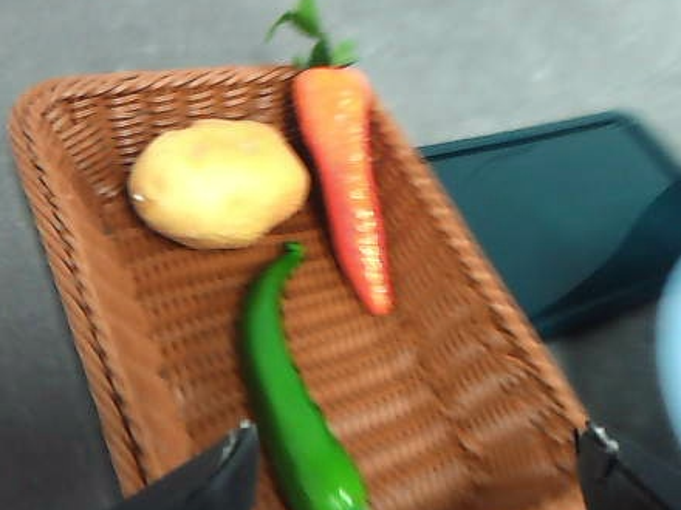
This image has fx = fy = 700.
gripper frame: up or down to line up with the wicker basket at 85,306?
Down.
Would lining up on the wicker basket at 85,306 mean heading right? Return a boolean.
False
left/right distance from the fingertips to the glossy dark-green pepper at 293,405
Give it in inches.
Left by 2.2 inches.
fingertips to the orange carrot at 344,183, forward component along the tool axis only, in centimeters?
25.9 centimeters.
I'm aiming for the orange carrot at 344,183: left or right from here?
Left.
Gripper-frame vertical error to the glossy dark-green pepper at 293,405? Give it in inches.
Down by 3.2 inches.
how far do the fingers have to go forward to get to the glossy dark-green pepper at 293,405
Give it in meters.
0.164 meters.
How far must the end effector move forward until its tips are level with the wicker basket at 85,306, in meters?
0.154 meters.
